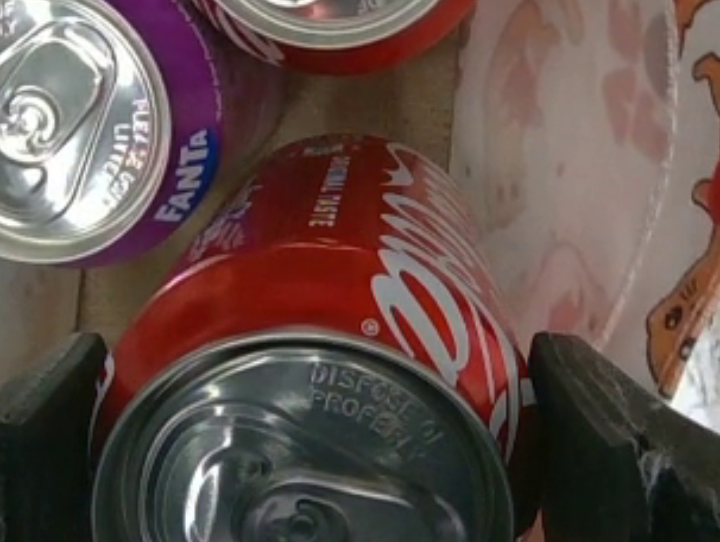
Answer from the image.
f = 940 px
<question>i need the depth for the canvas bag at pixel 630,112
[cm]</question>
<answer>16.8</answer>
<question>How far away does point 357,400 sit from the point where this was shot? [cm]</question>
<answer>11.2</answer>
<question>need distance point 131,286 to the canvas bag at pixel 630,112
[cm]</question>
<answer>17.8</answer>
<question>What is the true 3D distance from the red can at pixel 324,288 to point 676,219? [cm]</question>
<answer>6.3</answer>
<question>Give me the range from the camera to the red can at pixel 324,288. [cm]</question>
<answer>11.7</answer>
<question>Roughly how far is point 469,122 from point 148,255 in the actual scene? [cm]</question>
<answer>10.7</answer>
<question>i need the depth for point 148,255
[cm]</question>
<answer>29.1</answer>
